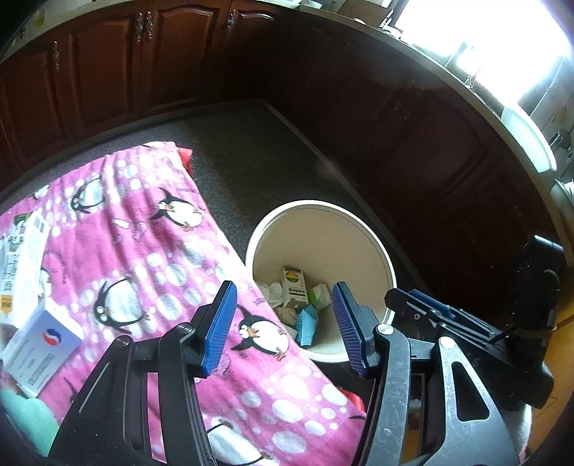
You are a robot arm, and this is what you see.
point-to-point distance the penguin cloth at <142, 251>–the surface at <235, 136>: 109 centimetres
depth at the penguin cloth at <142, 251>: 17 centimetres
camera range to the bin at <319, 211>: 39 centimetres
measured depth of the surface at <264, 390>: 14 centimetres
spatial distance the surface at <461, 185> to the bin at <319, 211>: 67 centimetres
